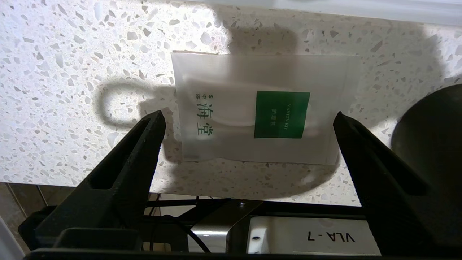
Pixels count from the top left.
Judging from the image, the plain white packet is about 10 cm long.
The span of the green label from edge to edge is 3 cm.
The 3D distance between the plain white packet located at x=220, y=80 and the green label located at x=281, y=105 comes to 4 cm.
The z-distance from the camera to the green label is 13 cm.
